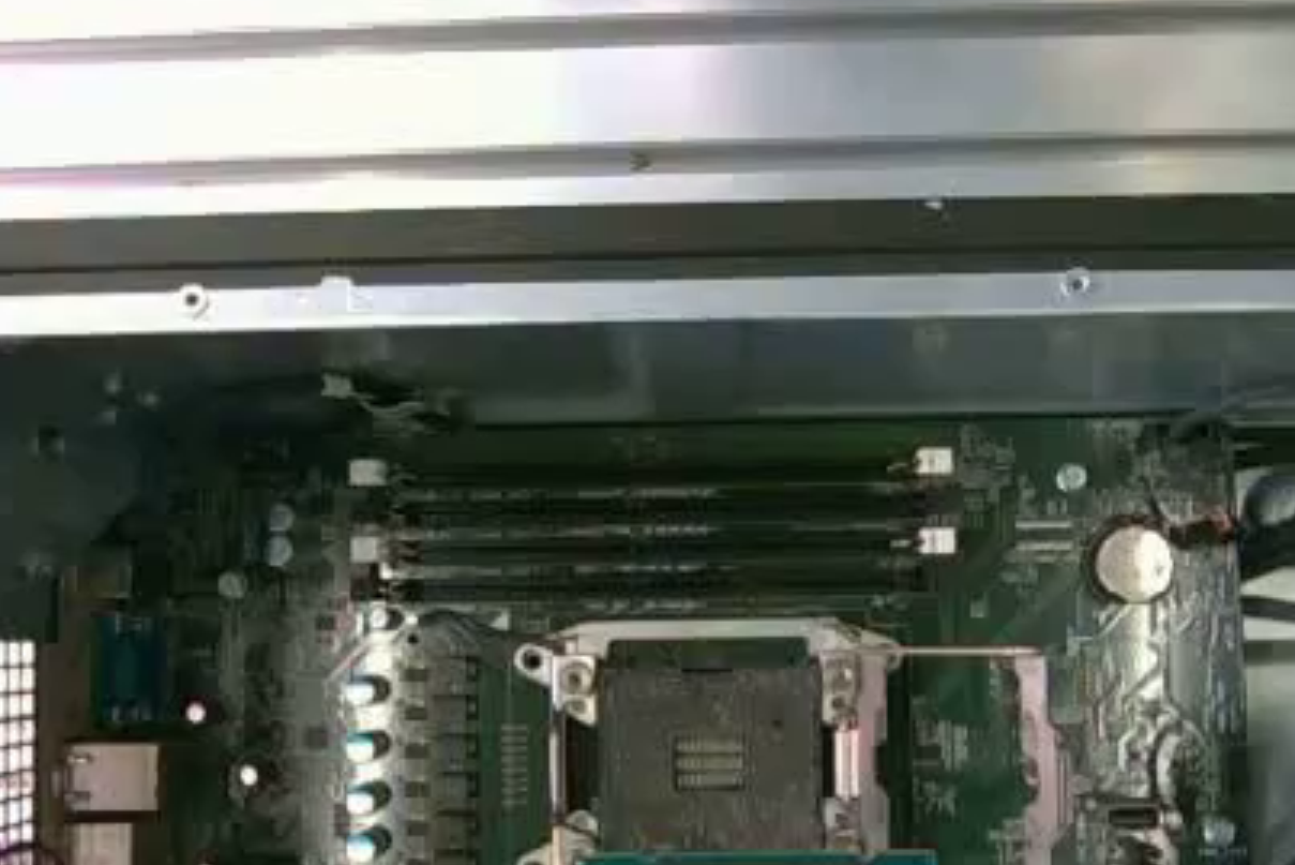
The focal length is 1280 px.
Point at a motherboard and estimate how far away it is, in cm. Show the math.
Position in the image: (428, 660)
Opposite edges: (68, 782), (1238, 765)
Apparent size = √((1238 - 68)² + (782 - 765)²) = 1170 px
True size ≈ 30.0 cm
Distance = focal length × true size / apparent size = 1280 × 30.0 / 1170 = 32.8 cm
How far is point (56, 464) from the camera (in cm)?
27.0
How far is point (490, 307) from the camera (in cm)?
19.9
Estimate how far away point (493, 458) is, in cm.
34.6
